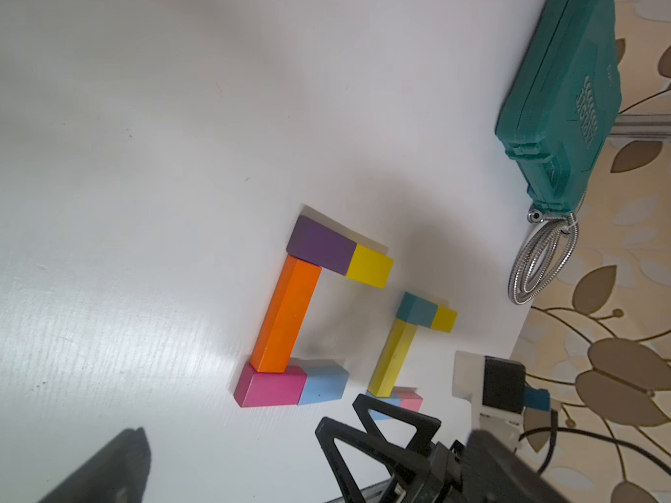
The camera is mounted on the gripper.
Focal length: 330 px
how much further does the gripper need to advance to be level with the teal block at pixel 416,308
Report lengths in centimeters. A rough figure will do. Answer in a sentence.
Along where the gripper points, the separation between its tips and the teal block at pixel 416,308 is 25 centimeters.

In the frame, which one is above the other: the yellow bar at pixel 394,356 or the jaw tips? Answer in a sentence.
The yellow bar at pixel 394,356 appears above the jaw tips in the frame.

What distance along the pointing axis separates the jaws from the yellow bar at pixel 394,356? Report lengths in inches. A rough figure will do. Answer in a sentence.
The along-axis distance from the fingertips to the yellow bar at pixel 394,356 works out to 9 inches.

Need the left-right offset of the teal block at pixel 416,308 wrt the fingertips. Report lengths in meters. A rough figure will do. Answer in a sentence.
The lateral move that lines the hand up with the teal block at pixel 416,308 is 0.13 meters right.

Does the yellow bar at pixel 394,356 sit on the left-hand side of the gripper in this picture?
Nope

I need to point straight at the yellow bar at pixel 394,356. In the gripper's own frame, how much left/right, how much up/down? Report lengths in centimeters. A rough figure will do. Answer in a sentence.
Aligning the claw with the yellow bar at pixel 394,356 in gripper coordinates takes 10 centimeters right and 17 centimeters down.

